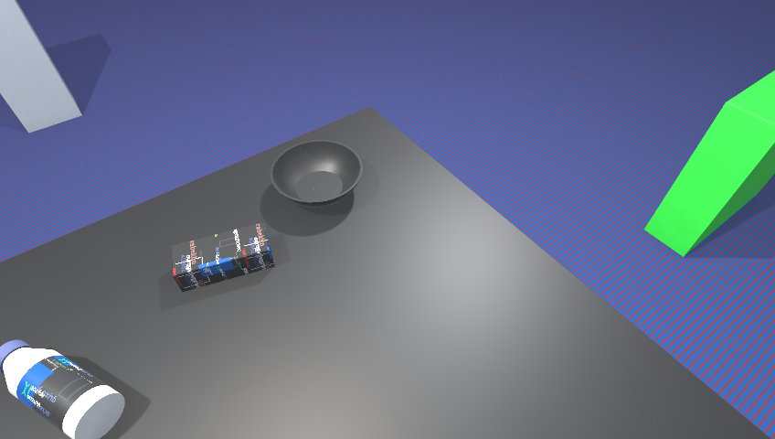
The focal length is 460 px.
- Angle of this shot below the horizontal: 48°
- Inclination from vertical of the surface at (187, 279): 0°
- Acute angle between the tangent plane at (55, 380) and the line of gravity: 82°
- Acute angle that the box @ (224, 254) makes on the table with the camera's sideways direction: 20°
